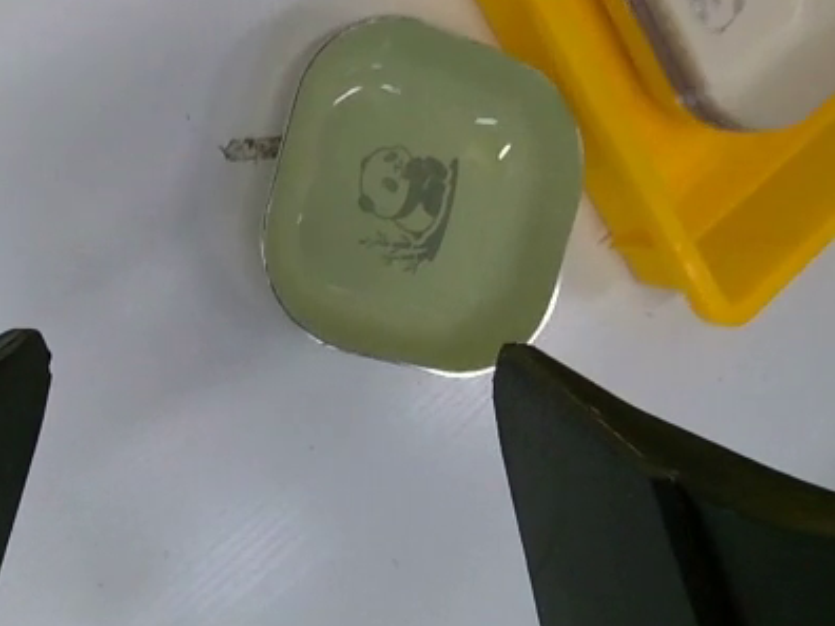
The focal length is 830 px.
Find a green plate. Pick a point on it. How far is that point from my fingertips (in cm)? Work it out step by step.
Where the fingertips would meet: at (265, 355), depth ≈ 14.9 cm
Green plate: at (422, 207), depth ≈ 39.1 cm
Forward = object depth − fingertip depth = 39.1 − 14.9 = 24.2 cm
Right of the fingertips ≈ 6.4 cm
Down from the fingertips ≈ -4.3 cm
Distance = √(forward² + right² + down²) = √(24.2² + 6.4² + (-4.3)²) = 25.4 cm
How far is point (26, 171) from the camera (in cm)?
33.4
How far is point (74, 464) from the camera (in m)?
0.345
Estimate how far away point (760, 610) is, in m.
0.063
